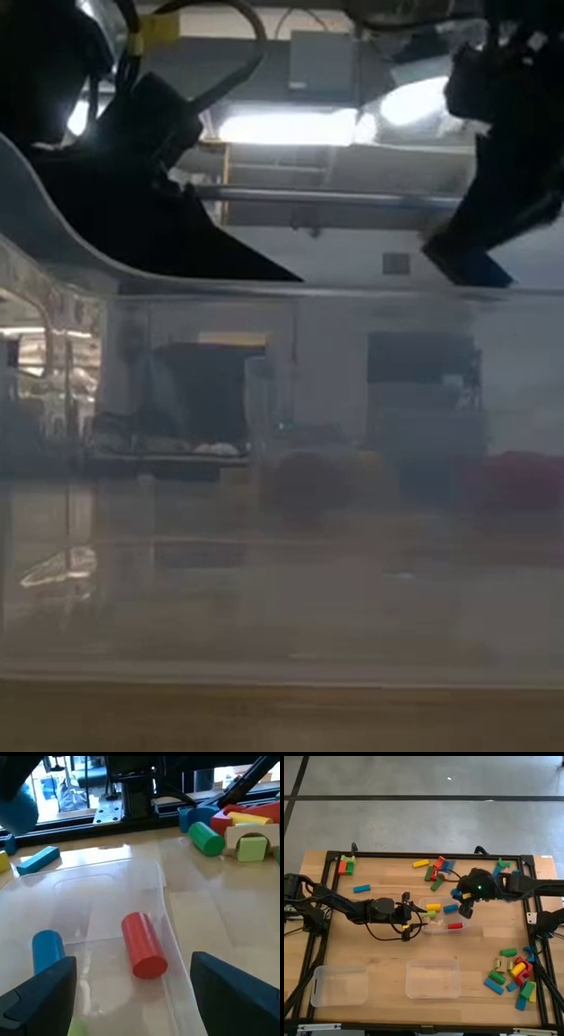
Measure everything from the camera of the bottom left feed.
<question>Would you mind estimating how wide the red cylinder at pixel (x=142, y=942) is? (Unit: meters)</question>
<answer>0.028 meters.</answer>
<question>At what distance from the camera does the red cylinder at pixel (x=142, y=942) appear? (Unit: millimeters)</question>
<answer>246 millimeters.</answer>
